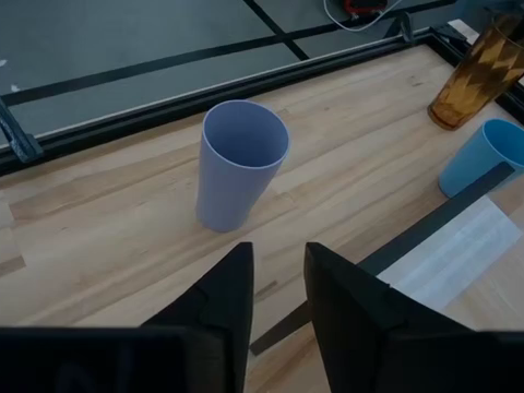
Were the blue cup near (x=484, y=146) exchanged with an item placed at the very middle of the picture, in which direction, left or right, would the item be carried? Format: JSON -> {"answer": "right"}
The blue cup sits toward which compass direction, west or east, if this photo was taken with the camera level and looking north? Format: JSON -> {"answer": "east"}
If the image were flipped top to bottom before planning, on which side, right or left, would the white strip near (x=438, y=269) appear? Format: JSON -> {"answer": "right"}
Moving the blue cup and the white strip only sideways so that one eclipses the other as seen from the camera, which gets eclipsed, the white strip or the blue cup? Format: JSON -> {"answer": "the blue cup"}
